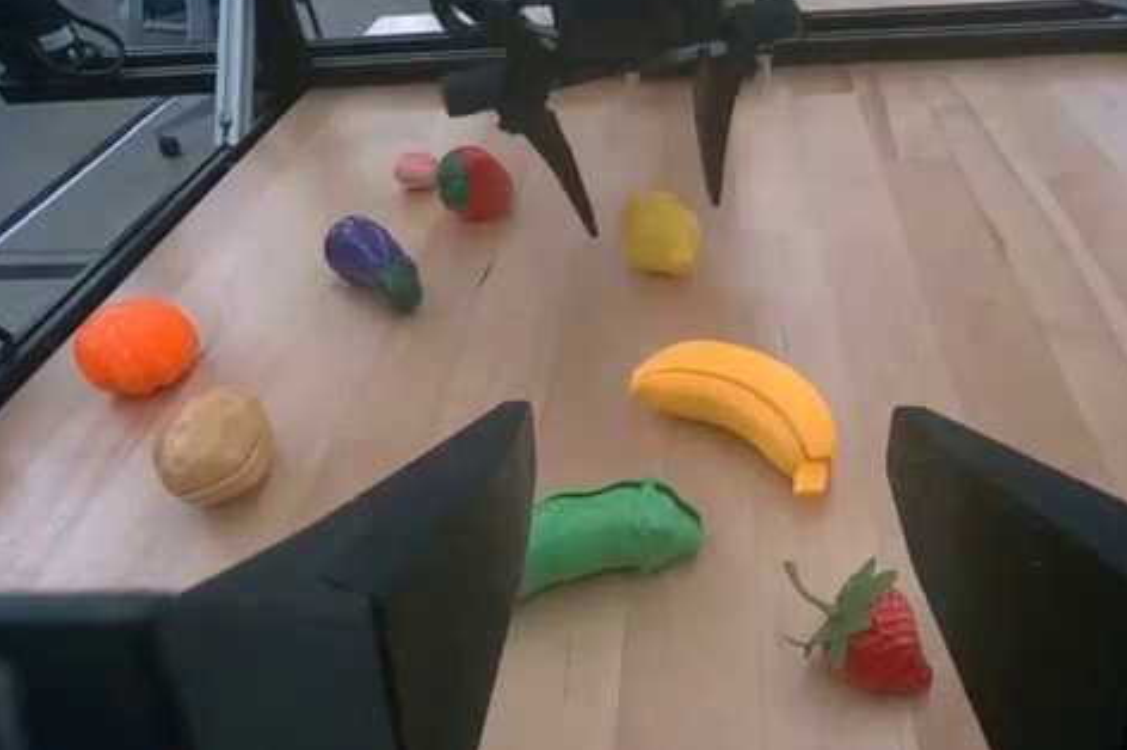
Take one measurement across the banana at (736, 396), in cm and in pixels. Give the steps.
Physical size ≈ 8.5 cm
Edges: (661, 350), (833, 455)
Apparent size = √((833 − 661)² + (455 − 350)²) = 202 px
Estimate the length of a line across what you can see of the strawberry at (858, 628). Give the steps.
Physical size ≈ 3.5 cm
Edges: (857, 574), (860, 689)
Apparent size = √((860 − 857)² + (689 − 574)²) = 115 px
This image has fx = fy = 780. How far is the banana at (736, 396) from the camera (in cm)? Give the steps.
Depth = focal length × physical size / apparent size = 780 × 8.5 / 202 = 32.8 cm
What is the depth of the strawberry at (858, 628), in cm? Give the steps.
Depth = focal length × physical size / apparent size = 780 × 3.5 / 115 = 23.7 cm
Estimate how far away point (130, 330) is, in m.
0.375
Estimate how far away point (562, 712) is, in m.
0.250
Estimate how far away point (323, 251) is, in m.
0.440
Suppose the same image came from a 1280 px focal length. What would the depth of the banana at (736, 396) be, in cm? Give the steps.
Depth = focal length × physical size / apparent size = 1280 × 8.5 / 202 = 53.9 cm
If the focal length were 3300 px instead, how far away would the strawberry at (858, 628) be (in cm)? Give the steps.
Depth = focal length × physical size / apparent size = 3300 × 3.5 / 115 = 100.4 cm
